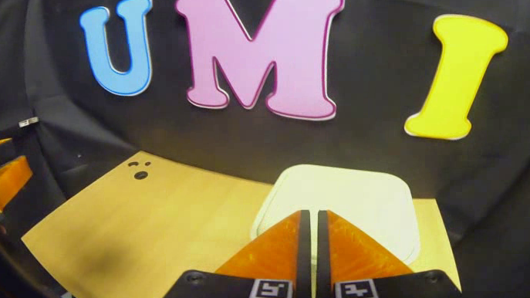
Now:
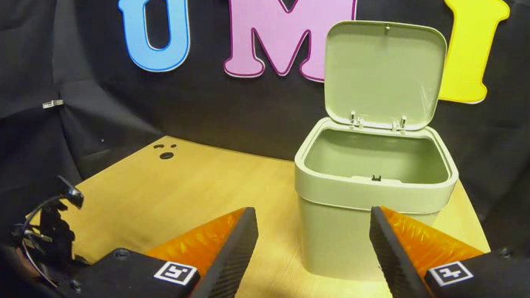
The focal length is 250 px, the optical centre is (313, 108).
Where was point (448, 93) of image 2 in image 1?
[428, 130]
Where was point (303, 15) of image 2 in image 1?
[268, 44]
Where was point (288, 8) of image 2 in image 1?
[250, 36]
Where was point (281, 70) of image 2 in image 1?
[247, 103]
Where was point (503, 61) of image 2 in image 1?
[492, 95]
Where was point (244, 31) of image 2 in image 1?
[205, 59]
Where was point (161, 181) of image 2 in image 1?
[138, 202]
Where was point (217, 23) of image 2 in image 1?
[177, 48]
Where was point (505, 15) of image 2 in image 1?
[502, 46]
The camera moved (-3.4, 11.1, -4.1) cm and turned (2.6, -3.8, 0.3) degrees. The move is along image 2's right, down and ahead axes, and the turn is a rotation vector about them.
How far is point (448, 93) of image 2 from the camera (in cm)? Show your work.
In image 1: (428, 130)
Lens distortion: too large to triangulate
Depth ≈ 51.7 cm
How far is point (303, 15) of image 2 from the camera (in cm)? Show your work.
In image 1: (268, 44)
Lens distortion: too large to triangulate
Depth ≈ 51.0 cm
